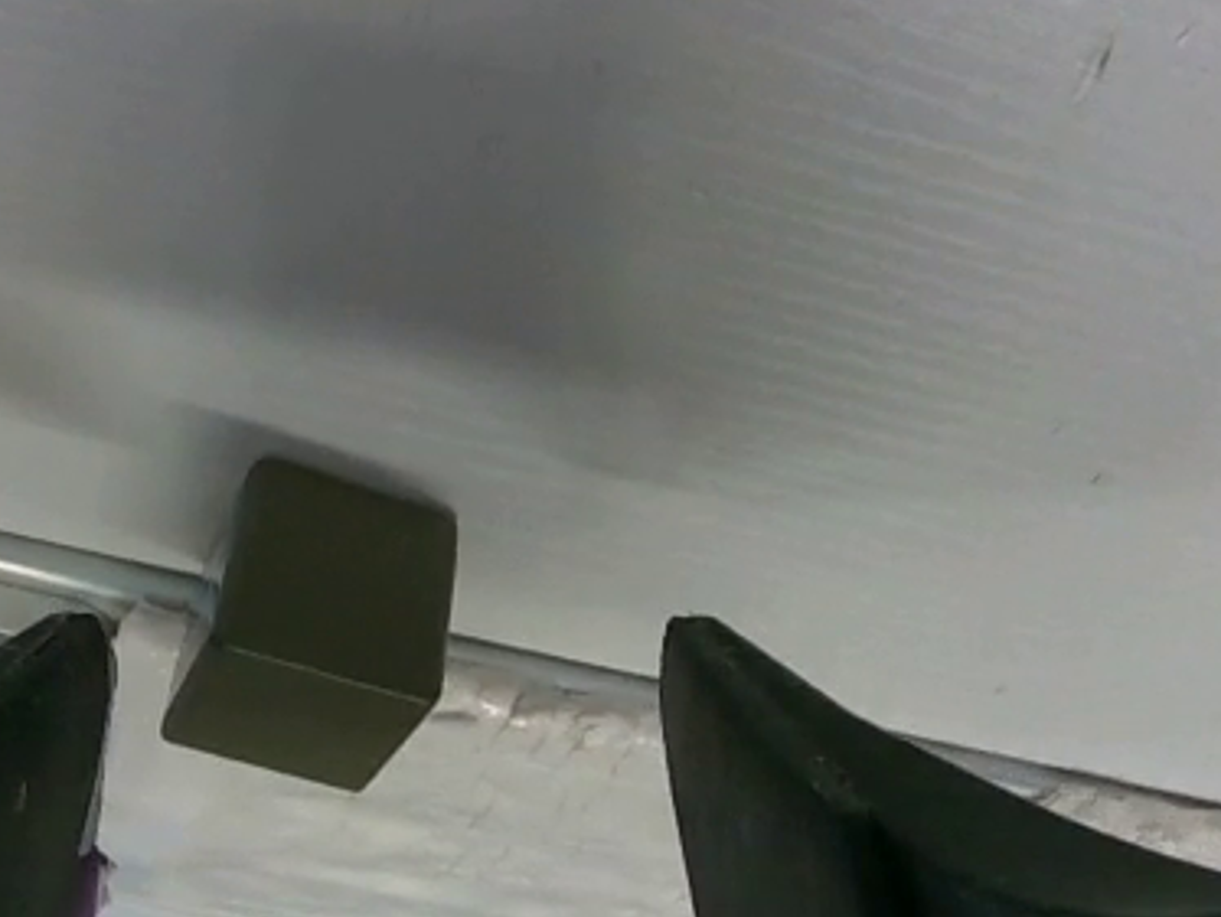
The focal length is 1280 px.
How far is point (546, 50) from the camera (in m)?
0.119
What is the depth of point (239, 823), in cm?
23.1
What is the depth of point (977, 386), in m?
0.148
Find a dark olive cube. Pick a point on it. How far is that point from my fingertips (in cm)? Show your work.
Where the fingertips would meet: pixel (368, 700), depth ≈ 14.8 cm
Dark olive cube: pixel (311, 673), depth ≈ 14.6 cm
Forward = object depth - fingertip depth = 14.6 - 14.8 = -0.2 cm
Right of the fingertips ≈ -0.6 cm
Down from the fingertips ≈ -0.3 cm
Total distance = √(forward² + right² + down²) = √((-0.2)² + (-0.6)² + (-0.3)²) = 0.7 cm
